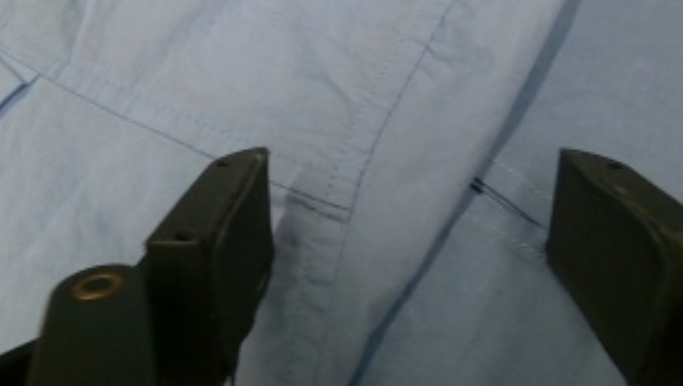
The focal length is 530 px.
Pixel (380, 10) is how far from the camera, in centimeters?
Its depth is about 12.2 cm.
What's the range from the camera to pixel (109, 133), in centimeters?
11.6 cm.
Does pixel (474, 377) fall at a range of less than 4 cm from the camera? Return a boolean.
False
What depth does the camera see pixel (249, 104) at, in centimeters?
About 11.3 cm.
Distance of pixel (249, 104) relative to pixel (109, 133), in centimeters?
Roughly 3.1 cm.
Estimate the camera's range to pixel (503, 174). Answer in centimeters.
10.0 cm from the camera.
